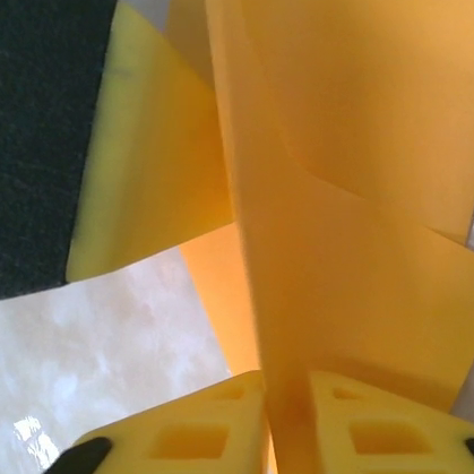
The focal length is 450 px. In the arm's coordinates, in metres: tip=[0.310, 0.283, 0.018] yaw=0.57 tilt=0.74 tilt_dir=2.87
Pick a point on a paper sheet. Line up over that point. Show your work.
Paper sheet: pixel (355, 118)
Going straight down, the gripper lands at: (290, 391)
Offset right in the picture: about 0.014 m
Offset up in the picture: about 0.057 m
Picture right, in the arm's axes = (cos(yaw), sin(yaw)) = (cos(0.57), sin(0.57)) = (0.842, 0.540)
Picture up, in the arm's axes = (-sin(yaw), cos(yaw)) = (-0.540, 0.842)
Move = offset right * picture right + offset up * picture up = 0.014 * (0.842, 0.540) + 0.057 * (-0.540, 0.842) = (-0.019, 0.056) m
Goal = tip + move = (0.310, 0.283) + (-0.019, 0.056) = (0.291, 0.339) m
Length of the move = sqrt((-0.019)^2 + 0.056^2) = 0.059 m
Lined up to begin with (within 0.02 m)? 0.059 >= 0.02, so no
